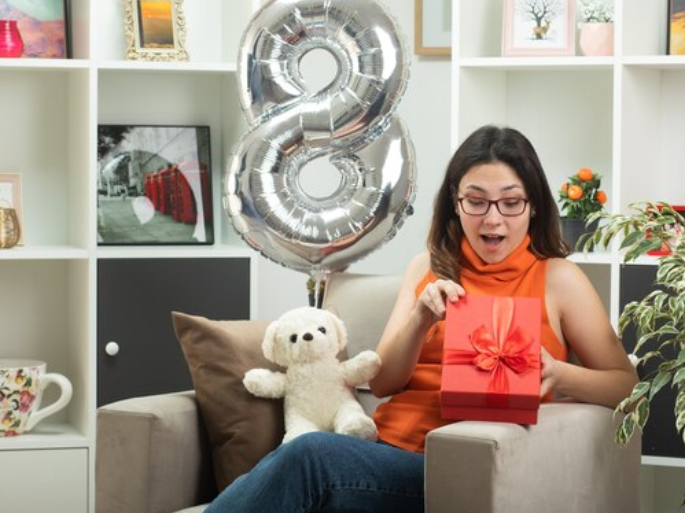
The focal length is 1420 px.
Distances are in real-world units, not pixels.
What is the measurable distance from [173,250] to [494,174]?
110 centimetres

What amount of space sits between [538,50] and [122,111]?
1.06m

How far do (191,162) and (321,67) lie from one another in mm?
522

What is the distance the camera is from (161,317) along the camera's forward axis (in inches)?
135

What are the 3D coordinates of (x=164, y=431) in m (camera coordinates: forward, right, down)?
(2.52, -0.32, 0.31)

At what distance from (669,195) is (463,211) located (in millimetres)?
978

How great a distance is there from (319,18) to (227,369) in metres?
0.75

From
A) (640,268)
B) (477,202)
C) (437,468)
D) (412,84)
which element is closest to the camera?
(437,468)

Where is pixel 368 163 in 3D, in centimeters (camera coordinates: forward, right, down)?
(295, 5, -19)

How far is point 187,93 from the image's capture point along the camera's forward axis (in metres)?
3.65

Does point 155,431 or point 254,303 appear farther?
point 254,303

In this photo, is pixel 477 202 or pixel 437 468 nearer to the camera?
pixel 437 468

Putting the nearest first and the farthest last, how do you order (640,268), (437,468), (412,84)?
(437,468) → (640,268) → (412,84)

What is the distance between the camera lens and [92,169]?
3.32 m

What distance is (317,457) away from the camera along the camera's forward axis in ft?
7.60

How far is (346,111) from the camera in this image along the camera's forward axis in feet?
9.41

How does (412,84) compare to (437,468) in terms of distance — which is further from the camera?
(412,84)

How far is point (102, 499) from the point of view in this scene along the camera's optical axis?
254cm

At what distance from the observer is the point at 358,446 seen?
7.82 ft

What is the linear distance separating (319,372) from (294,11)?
75cm

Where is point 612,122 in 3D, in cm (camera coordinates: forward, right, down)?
(334, 64, -32)

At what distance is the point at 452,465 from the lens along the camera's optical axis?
7.13 feet

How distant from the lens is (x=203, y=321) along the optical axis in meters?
2.67
